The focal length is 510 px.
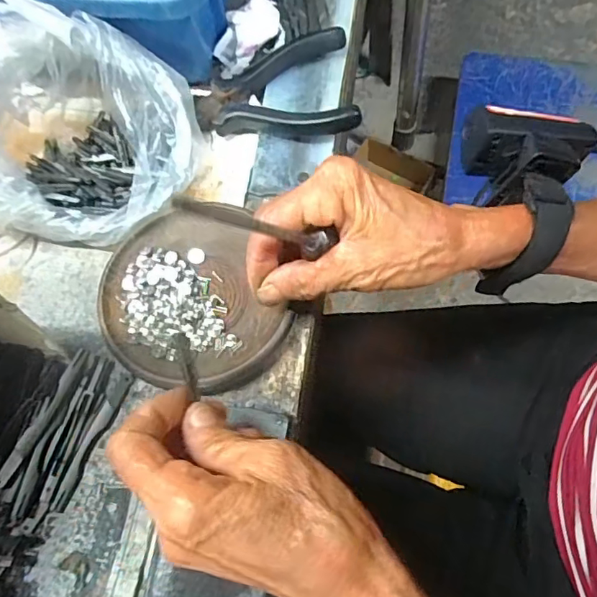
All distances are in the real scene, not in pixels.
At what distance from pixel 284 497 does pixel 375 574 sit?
0.04 meters

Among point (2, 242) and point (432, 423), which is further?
point (432, 423)

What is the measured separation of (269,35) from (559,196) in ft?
0.76

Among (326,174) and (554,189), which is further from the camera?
(554,189)

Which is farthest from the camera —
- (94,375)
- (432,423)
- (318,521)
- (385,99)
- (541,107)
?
(385,99)

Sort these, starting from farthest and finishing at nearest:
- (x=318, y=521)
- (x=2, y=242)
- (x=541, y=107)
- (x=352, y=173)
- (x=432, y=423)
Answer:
(x=541, y=107), (x=432, y=423), (x=2, y=242), (x=352, y=173), (x=318, y=521)

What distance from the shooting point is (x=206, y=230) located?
13.02 inches

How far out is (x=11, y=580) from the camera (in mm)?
263

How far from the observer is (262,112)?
347 millimetres

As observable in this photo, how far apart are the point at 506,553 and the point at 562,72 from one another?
101.6cm

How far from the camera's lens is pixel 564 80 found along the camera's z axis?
1.03m

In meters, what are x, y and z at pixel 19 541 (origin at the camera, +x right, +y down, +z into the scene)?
(-0.144, 0.127, 0.269)

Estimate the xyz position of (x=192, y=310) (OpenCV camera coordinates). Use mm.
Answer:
(-61, 9, 308)

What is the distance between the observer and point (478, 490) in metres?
0.38

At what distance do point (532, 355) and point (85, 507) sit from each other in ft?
1.05

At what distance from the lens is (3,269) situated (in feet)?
1.13

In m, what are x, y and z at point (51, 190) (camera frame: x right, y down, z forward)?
(-0.150, -0.064, 0.343)

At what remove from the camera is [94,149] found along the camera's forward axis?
14.10 inches

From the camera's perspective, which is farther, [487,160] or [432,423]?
[432,423]

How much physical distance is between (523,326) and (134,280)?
0.940 feet

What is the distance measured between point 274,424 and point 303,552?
10.2 cm

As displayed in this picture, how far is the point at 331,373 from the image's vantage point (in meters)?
0.44

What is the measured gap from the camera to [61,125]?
38.3 centimetres
